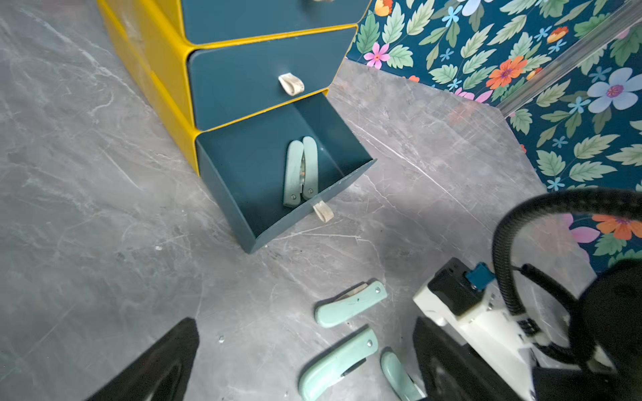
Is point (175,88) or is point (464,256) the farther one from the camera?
Point (464,256).
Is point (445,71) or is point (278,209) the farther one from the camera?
Point (445,71).
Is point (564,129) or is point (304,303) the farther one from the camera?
Point (564,129).
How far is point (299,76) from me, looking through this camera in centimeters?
~23.5 centimetres.
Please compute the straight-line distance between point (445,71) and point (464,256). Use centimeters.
~47.0 centimetres.
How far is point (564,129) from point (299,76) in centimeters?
~78.2 centimetres.
